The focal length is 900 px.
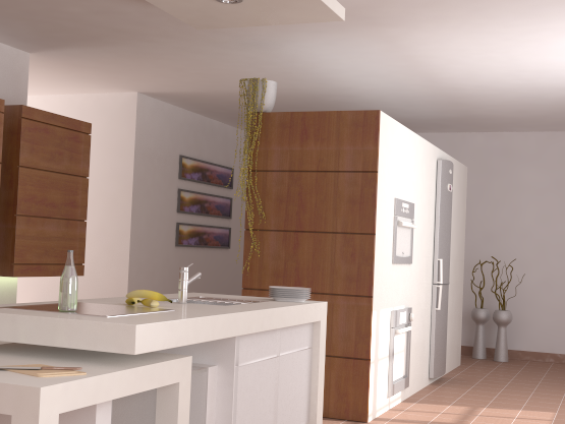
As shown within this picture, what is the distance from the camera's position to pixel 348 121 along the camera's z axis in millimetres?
5920

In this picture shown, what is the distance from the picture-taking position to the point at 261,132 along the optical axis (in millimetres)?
6123

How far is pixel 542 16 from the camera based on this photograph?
5.38 metres

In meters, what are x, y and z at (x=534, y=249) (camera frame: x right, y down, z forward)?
(2.74, 0.41, 10.05)

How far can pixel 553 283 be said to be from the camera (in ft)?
32.7

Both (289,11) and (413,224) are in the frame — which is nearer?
(289,11)

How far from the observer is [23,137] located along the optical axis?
6187 millimetres

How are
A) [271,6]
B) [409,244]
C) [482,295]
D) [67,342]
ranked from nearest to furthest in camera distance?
[67,342] < [271,6] < [409,244] < [482,295]

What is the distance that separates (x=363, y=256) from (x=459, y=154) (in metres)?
4.88

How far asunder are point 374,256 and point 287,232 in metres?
0.60

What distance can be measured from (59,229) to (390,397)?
268 cm

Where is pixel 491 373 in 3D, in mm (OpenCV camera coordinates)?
(1956, 1524, 8652)

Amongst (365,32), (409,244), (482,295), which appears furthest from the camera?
(482,295)

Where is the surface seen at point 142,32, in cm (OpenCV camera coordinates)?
(-95, -121, 604)

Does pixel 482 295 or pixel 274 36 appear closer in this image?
pixel 274 36

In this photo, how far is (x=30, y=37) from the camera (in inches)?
248

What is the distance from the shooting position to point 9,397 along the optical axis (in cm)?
257

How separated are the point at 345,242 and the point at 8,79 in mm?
2805

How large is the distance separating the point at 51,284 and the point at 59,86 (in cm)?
191

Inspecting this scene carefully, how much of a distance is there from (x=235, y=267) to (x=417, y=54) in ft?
16.1

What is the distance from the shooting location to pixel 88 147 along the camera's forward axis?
6.97 meters

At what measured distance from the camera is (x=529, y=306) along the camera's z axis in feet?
32.9

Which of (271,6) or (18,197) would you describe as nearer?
(271,6)
